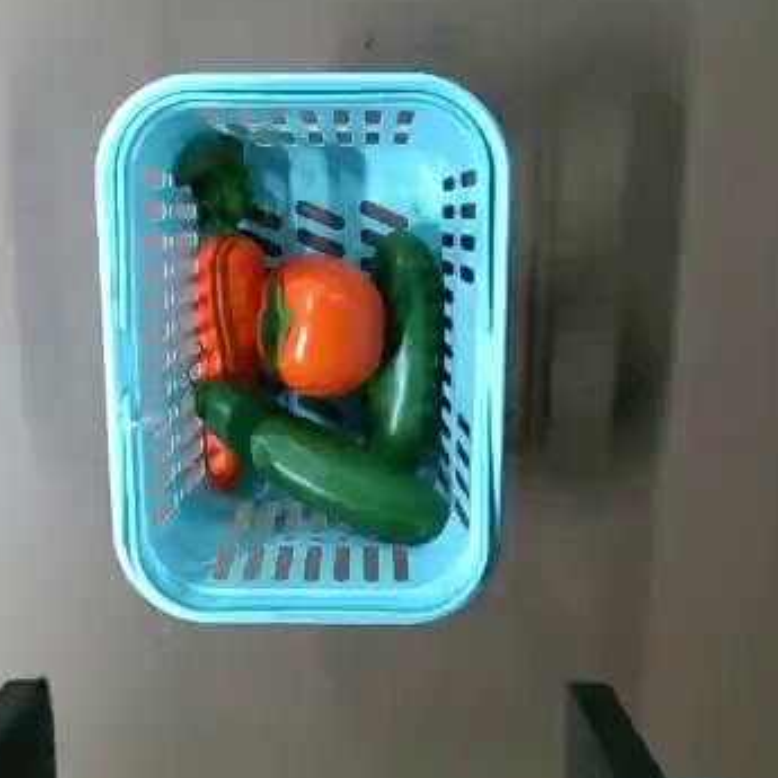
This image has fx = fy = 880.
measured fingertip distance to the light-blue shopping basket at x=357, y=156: 0.449 m
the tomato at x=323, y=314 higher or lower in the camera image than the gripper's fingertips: Higher
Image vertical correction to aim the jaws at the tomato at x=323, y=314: Up
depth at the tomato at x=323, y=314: 0.493 m
